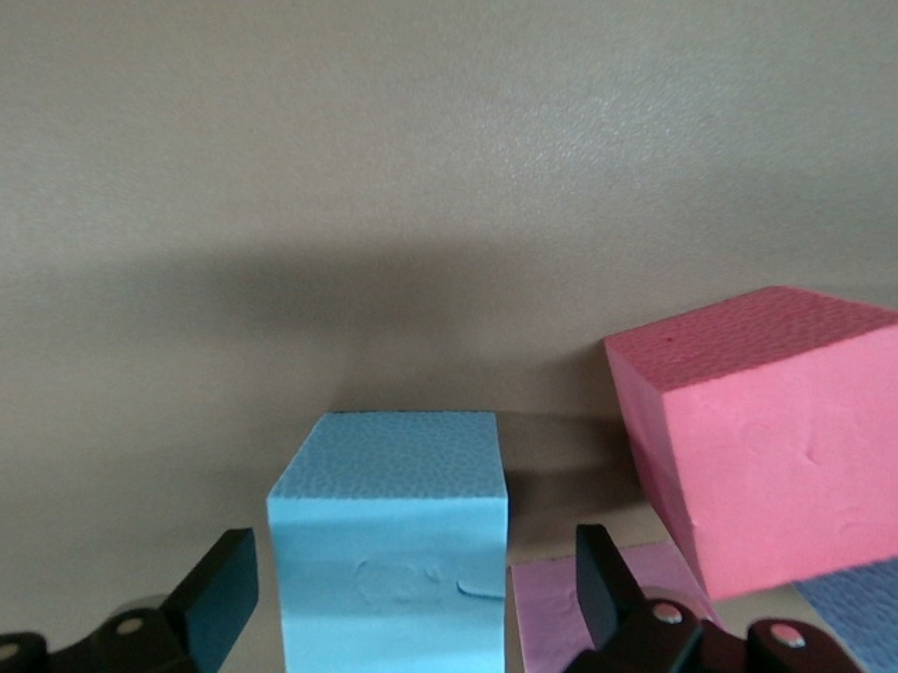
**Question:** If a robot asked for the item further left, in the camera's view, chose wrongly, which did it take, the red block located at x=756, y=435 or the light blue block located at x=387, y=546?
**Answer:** the red block

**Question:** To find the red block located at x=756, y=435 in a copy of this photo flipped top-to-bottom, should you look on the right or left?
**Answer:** right

